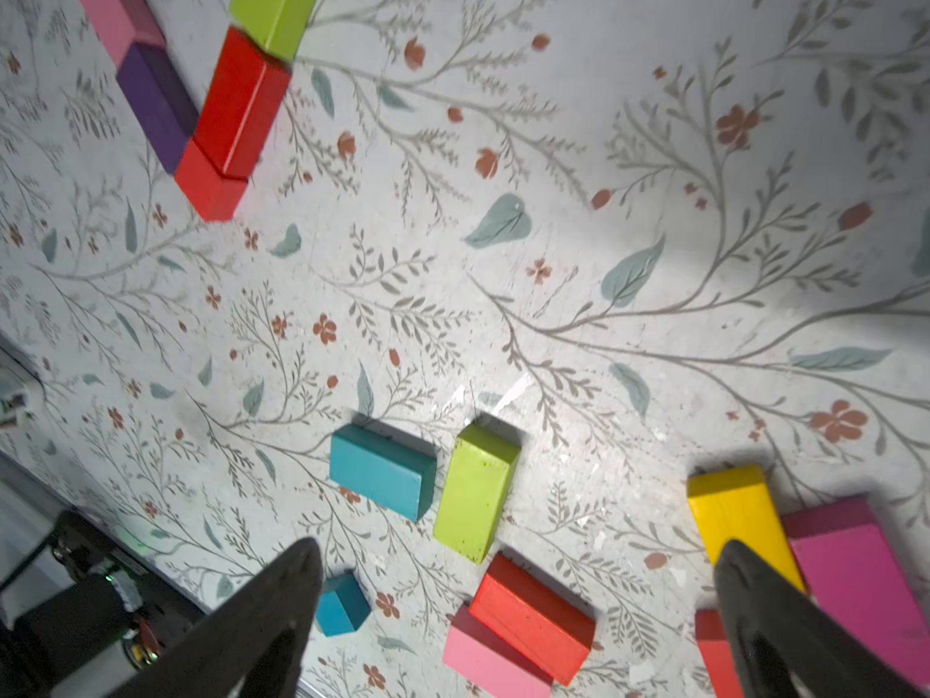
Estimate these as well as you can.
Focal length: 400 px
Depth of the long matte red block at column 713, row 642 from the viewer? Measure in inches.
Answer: 6.5 inches.
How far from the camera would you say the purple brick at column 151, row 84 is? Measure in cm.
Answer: 22.0 centimetres.
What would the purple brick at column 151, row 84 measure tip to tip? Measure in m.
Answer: 0.060 metres.
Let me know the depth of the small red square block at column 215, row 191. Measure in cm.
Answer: 21.8 centimetres.
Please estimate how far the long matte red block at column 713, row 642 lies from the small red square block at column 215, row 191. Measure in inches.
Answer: 12.4 inches.
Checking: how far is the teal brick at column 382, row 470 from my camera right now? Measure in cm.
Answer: 21.5 centimetres.
